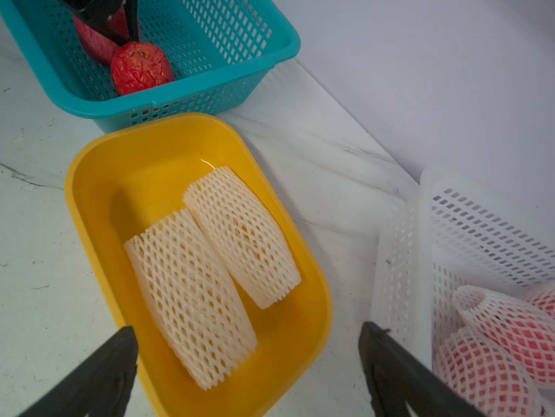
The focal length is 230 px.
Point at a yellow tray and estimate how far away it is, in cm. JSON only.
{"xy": [97, 187], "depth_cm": 22.3}
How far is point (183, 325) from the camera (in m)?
0.189
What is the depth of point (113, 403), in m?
0.080
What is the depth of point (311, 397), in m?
0.241
